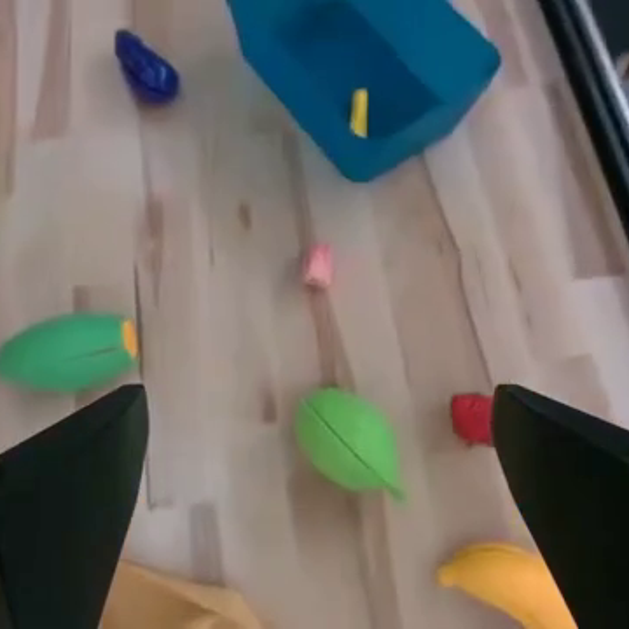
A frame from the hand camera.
1. left/right distance from the fingertips to the yellow banana at pixel (497, 570)
Right: 11.1 centimeters.
2. What would it take, sideways and vertically, for the arm to point at the purple eggplant at pixel (151, 72)?
Left: 11.0 centimeters / up: 7.4 centimeters.
3. How far from the camera would you say the purple eggplant at pixel (151, 72) is?
43.0 centimeters.
4. Advance the TCP 7 centimeters along its approach direction: would it remain short of the yellow banana at pixel (497, 570)?
Yep.
